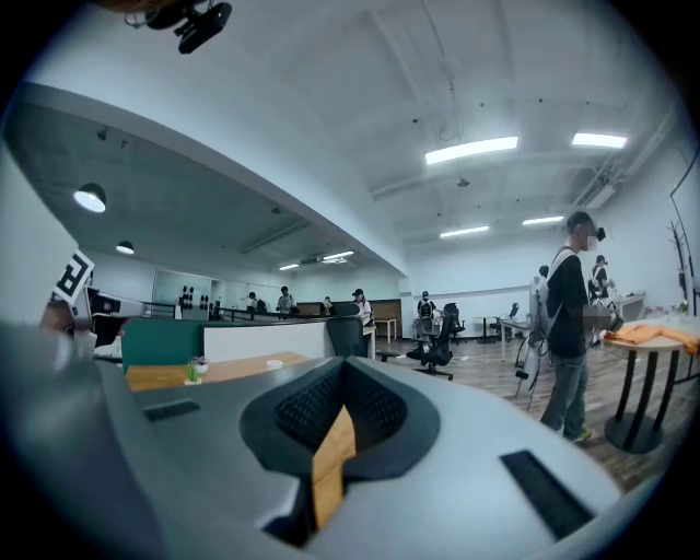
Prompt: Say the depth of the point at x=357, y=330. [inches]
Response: 66.9 in

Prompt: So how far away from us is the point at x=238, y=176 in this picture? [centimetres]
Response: 109.3 cm

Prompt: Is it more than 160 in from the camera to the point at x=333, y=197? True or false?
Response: False

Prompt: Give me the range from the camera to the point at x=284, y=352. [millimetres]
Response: 1084 mm

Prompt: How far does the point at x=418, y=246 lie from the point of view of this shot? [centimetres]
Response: 483.3 cm

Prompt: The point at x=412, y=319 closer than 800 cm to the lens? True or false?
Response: True

